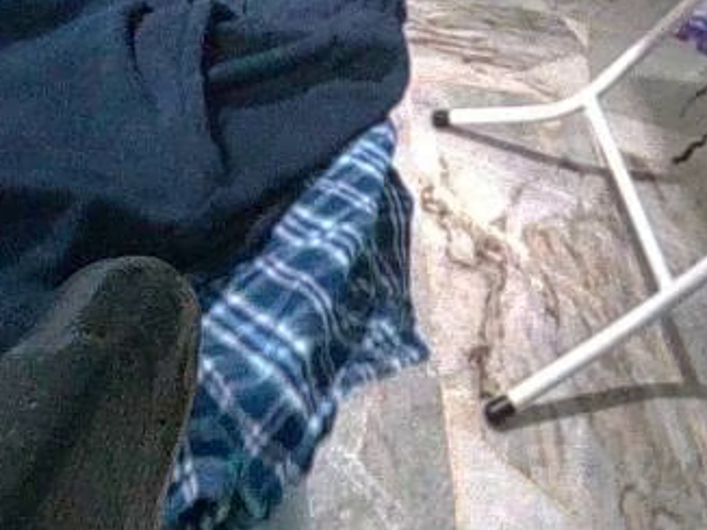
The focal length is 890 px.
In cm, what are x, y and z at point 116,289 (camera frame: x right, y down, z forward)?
(-2.4, 0.3, 9.1)

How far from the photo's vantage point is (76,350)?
7.7 cm

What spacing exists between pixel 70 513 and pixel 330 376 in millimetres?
187

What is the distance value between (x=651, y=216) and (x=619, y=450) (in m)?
0.45

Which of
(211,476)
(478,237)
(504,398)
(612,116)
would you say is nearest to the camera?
(211,476)

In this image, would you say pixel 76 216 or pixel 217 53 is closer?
pixel 76 216

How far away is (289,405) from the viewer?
22.8cm

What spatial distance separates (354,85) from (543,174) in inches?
40.88

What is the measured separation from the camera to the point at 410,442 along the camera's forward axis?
96.4cm

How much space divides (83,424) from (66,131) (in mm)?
210

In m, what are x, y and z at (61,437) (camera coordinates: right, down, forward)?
(-0.022, 0.013, 0.067)

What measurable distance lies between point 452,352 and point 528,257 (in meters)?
0.22

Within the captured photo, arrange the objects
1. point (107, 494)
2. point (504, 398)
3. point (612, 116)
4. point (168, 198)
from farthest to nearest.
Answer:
point (612, 116), point (504, 398), point (168, 198), point (107, 494)

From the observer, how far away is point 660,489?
38.21 inches

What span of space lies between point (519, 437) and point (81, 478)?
0.96 m

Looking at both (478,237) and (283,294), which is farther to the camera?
(478,237)

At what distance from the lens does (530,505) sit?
3.057ft

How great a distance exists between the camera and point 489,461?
3.154 ft

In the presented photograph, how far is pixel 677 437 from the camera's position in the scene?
1.02 meters

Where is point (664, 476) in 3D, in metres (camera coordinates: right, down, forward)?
(0.357, 0.244, 0.984)

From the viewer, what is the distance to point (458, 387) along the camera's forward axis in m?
1.02

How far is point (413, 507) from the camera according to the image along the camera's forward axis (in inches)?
35.77

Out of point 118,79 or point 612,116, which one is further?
point 612,116
